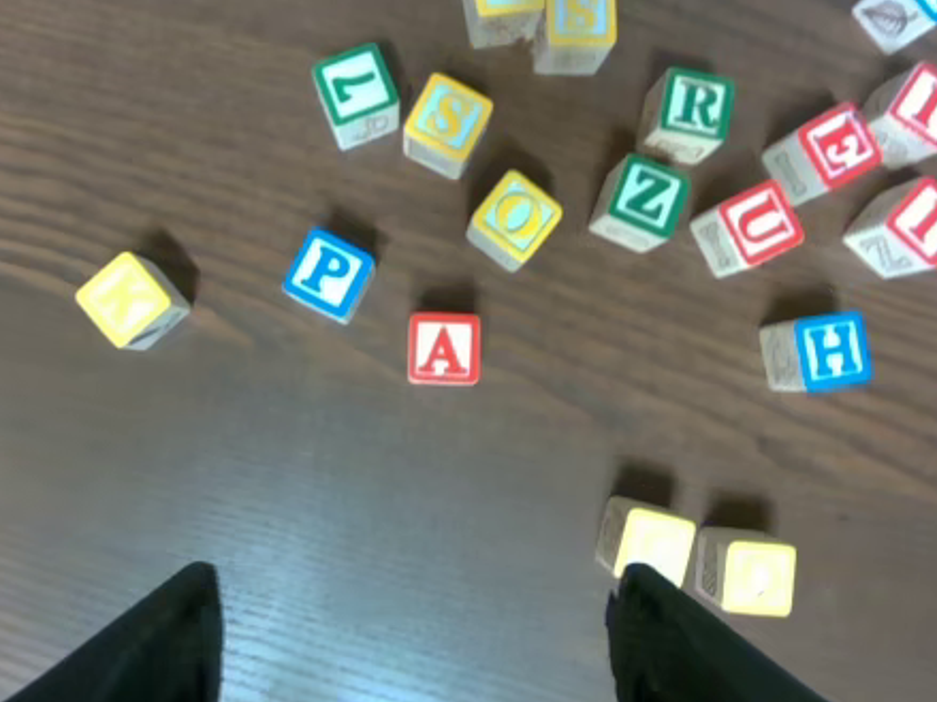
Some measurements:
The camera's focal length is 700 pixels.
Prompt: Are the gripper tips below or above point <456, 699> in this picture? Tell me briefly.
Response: The gripper tips appear above point <456, 699> in the picture.

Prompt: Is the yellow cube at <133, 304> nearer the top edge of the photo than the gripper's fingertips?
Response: Yes.

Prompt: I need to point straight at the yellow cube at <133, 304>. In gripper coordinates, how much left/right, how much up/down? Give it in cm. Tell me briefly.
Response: Move the gripper 11.6 cm left and 3.5 cm down.

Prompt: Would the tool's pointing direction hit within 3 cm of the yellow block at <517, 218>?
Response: No

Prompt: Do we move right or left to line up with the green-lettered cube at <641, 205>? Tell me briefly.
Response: Right, no doubt.

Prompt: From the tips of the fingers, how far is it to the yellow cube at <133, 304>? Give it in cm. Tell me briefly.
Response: About 23.3 cm.

